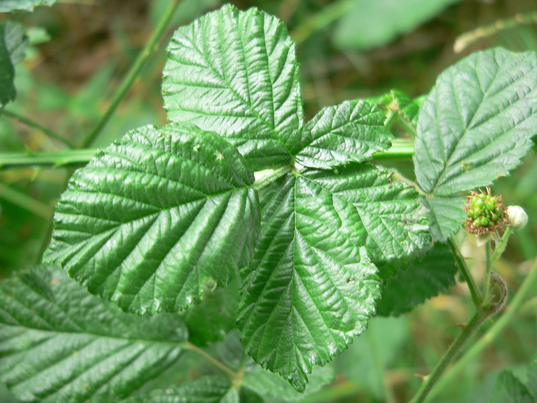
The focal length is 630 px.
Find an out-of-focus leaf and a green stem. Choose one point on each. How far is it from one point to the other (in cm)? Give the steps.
Out-of-focus leaf: at (416, 280), depth ≈ 19.2 cm
Green stem: at (466, 273), depth ≈ 16.8 cm
Gap in the image plane ≈ 0.9 cm
Depth gap = 19.2 − 16.8 = 2.4 cm
Total distance = √(gap in the image plane² + depth gap²) = √(0.9² + 2.4²) = 2.6 cm
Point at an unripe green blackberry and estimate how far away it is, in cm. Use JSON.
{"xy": [484, 213], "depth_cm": 16.6}
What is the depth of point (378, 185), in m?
0.162
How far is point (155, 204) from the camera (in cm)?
15.0
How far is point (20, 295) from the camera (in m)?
0.202
